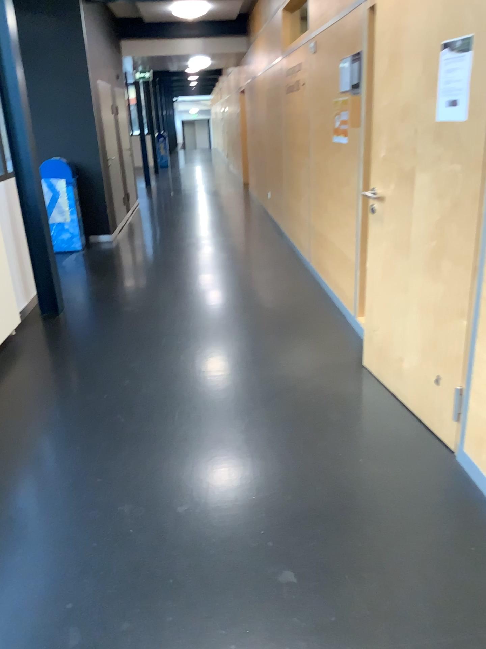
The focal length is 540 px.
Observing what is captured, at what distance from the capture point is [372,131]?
2807mm

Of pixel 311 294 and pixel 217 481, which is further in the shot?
pixel 311 294

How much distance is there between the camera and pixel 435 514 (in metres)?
2.04

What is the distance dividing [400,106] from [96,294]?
3.03 m

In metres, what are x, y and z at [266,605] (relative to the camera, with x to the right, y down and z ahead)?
(0.07, 0.90, 1.67)

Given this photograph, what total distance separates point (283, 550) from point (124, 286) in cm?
336

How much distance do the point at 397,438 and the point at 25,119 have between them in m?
3.47

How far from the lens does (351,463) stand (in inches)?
92.8

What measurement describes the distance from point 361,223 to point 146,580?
2091 millimetres

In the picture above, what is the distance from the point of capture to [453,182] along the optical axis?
2172 mm

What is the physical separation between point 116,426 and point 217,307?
183 centimetres

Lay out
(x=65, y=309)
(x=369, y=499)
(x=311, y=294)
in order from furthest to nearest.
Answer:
(x=311, y=294) > (x=65, y=309) > (x=369, y=499)

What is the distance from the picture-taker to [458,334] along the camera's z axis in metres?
2.28

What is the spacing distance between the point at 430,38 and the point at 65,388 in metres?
2.57

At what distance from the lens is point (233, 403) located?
291cm

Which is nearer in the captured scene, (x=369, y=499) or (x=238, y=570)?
(x=238, y=570)

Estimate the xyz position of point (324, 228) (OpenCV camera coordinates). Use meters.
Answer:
(0.69, -0.75, 4.49)

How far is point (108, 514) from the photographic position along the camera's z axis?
2.12 meters

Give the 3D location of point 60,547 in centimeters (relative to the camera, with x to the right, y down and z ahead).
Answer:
(-66, 84, 196)

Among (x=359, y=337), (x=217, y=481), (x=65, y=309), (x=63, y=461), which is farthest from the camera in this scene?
(x=65, y=309)

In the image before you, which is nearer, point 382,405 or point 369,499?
point 369,499

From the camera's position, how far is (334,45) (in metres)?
3.90

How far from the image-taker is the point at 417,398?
2682 mm
